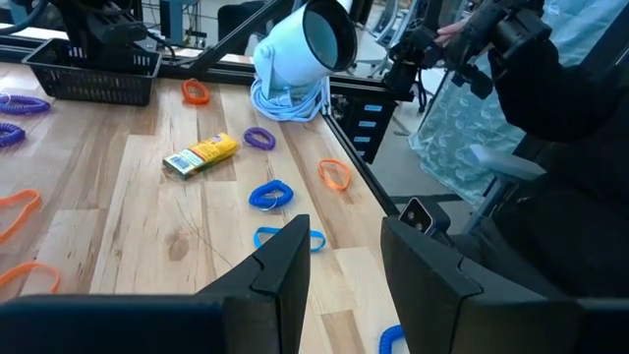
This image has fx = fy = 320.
Query: If the hand keeps moving straight where it points, how far until the fingertips are level with the yellow packet?
Result: about 0.287 m
Query: Does the yellow packet appear on the right-hand side relative to the gripper? True or false?
Result: false
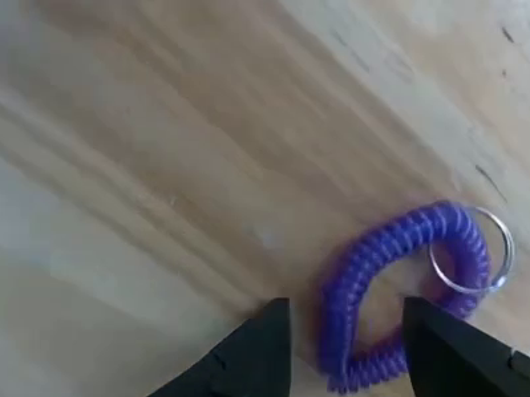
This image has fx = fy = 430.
Query: If the hand keeps moving straight where it points, how far until the fingertips are level with the purple coil?
Result: about 0.010 m
Query: Does the purple coil appear on the right-hand side relative to the gripper? True or false?
Result: true
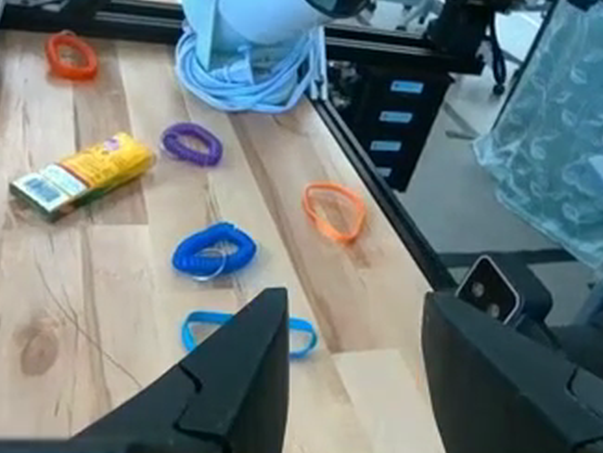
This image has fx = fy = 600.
Query: If the hand keeps moving straight where it points, how far until the fingertips are level with the yellow packet?
Result: about 0.301 m
Query: Does the yellow packet appear on the right-hand side relative to the gripper? True or false?
Result: false
